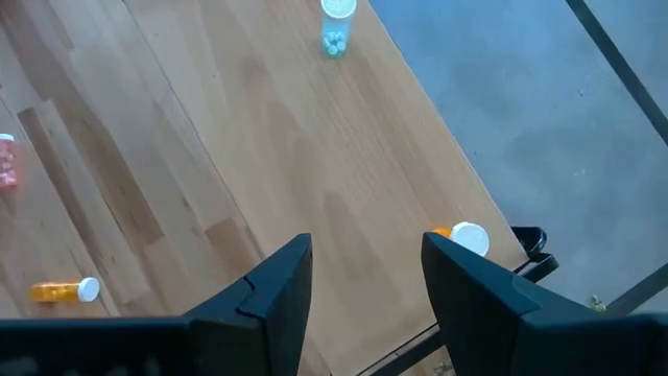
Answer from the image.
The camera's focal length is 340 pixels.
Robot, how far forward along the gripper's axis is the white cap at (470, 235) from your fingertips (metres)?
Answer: Around 0.126 metres
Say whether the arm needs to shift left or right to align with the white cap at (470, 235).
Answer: Right
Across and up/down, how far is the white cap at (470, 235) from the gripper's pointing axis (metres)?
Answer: Right by 0.084 metres, down by 0.064 metres
